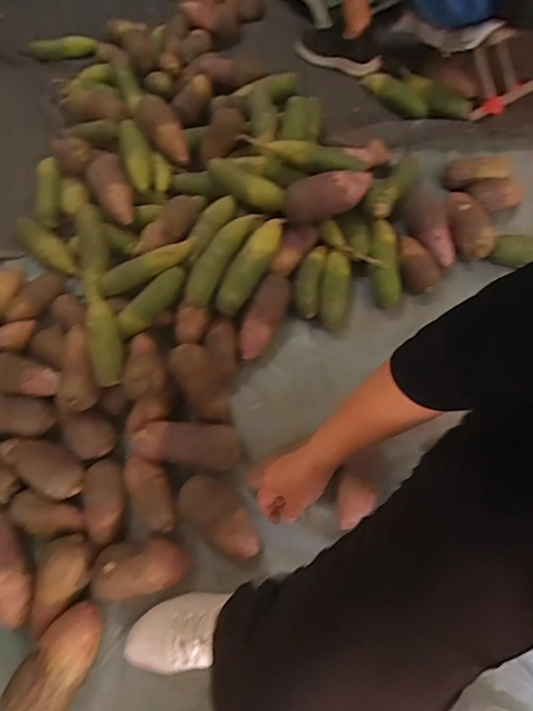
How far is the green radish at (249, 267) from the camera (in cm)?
80.7
